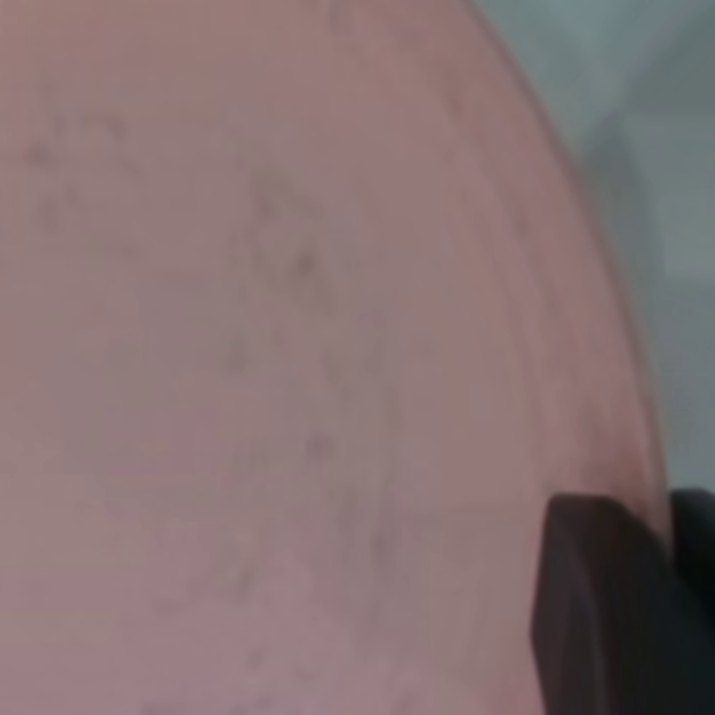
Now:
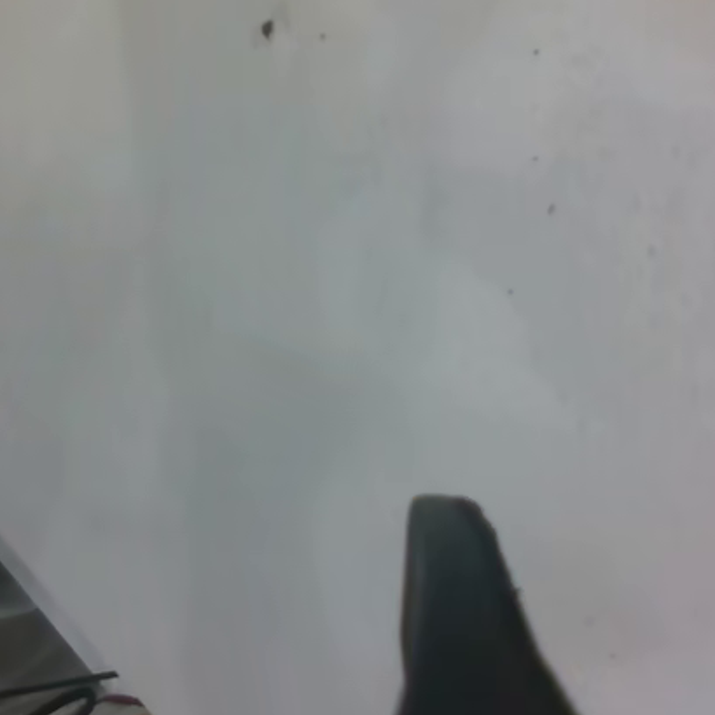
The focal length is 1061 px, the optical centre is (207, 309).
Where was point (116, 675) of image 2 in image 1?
out of view
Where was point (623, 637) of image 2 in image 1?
out of view
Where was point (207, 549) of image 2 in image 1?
out of view
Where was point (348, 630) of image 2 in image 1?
out of view
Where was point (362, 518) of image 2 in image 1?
out of view
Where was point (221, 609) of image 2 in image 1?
out of view
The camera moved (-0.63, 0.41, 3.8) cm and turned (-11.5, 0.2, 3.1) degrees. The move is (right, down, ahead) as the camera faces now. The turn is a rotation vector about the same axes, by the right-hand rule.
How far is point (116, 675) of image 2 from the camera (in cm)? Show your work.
In image 1: out of view, so can't triangulate
Depth ≈ 38.5 cm
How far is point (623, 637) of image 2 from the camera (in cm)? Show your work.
In image 1: out of view, so can't triangulate
Depth ≈ 21.0 cm
